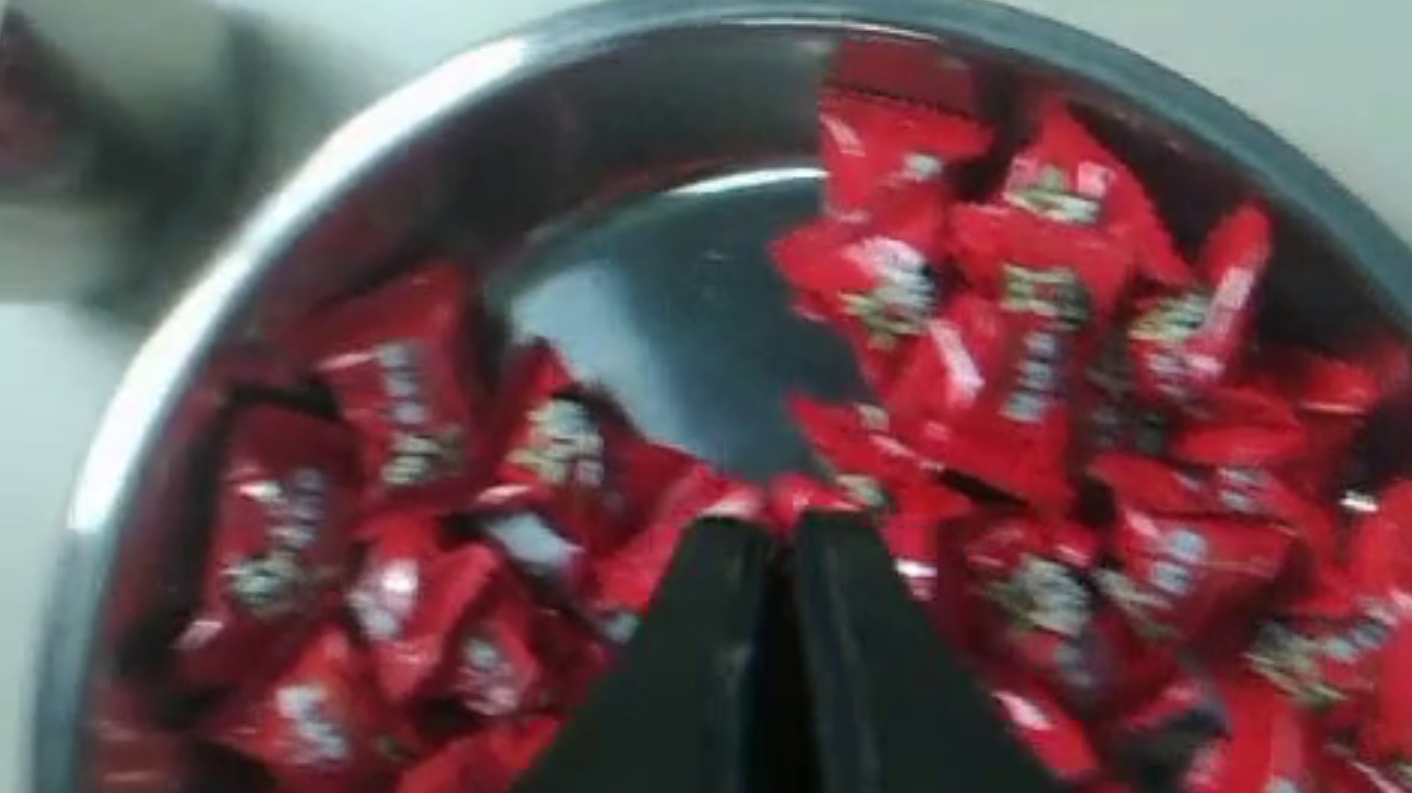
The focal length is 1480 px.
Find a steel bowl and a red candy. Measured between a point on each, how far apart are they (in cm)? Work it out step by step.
Steel bowl: at (608, 154), depth ≈ 25.3 cm
Red candy: at (289, 482), depth ≈ 24.3 cm
Offset in the image plane ≈ 7.4 cm
Depth offset = 25.3 - 24.3 = 1.0 cm
Distance = √(offset in the image plane² + depth offset²) = √(7.4² + 1.0²) = 7.5 cm
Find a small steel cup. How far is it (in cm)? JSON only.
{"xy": [34, 85], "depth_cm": 21.4}
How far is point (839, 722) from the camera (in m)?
0.09
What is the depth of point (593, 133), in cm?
24.8
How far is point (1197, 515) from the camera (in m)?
0.22
